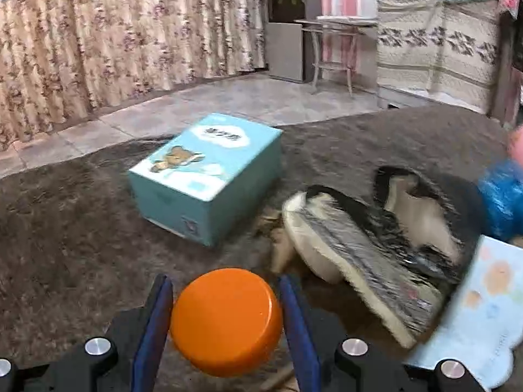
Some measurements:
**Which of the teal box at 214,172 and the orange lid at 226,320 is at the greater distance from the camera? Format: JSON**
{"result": "teal box"}

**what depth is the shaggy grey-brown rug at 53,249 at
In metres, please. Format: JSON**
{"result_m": 0.233}

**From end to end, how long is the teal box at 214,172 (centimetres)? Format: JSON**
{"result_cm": 12.2}

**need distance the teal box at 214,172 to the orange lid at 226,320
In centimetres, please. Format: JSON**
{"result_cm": 13.5}

